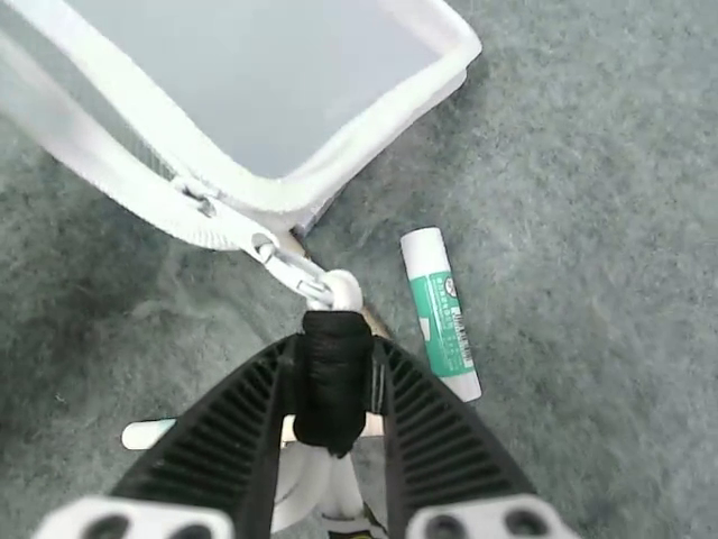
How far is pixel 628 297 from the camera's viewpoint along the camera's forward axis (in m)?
0.264

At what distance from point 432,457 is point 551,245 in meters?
0.198

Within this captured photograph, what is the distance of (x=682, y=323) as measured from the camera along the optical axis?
0.868 ft

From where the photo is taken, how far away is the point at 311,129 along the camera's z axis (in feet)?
0.815

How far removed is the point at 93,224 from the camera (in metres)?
0.237

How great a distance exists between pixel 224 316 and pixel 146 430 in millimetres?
58

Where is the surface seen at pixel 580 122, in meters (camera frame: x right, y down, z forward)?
(0.117, -0.082, 0.282)

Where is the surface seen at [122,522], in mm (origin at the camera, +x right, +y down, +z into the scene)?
(-35, 36, 71)

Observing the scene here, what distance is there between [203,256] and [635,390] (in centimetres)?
22.3

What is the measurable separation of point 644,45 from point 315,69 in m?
0.197

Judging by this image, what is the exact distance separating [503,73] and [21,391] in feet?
0.932

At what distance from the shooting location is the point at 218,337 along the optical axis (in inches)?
9.22

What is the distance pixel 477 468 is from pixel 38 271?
223mm

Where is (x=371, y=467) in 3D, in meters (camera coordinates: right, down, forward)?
(0.001, 0.090, 0.231)

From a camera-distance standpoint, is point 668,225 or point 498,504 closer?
point 498,504

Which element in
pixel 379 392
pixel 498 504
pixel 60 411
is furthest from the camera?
pixel 60 411

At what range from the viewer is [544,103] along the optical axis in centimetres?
28.2

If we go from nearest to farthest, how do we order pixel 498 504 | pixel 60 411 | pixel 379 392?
pixel 498 504
pixel 379 392
pixel 60 411

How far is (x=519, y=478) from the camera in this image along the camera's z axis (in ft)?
0.280

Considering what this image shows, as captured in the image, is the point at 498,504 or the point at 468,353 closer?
the point at 498,504

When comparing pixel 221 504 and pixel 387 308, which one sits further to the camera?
pixel 387 308

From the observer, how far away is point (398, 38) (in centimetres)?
27.2

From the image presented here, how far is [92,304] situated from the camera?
230mm
